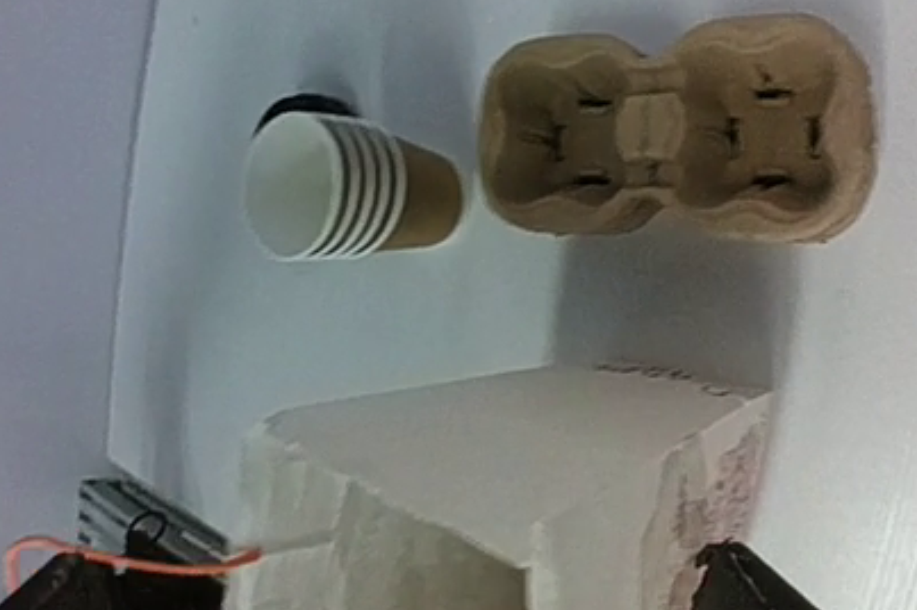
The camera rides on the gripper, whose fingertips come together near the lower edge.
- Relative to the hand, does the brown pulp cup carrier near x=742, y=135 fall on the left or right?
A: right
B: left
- A: right
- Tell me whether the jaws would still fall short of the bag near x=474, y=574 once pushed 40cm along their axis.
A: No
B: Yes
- A: No
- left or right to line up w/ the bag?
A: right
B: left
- A: right
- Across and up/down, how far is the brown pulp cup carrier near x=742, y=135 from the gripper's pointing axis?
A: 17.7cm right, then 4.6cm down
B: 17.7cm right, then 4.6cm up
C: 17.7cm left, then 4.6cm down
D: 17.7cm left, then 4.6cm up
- A: 17.7cm right, then 4.6cm down
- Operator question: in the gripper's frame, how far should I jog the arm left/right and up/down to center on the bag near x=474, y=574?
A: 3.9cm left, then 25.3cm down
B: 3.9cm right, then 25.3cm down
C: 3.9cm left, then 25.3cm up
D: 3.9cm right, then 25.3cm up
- B: 3.9cm right, then 25.3cm down
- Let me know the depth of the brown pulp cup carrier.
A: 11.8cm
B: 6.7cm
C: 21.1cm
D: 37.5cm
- D: 37.5cm
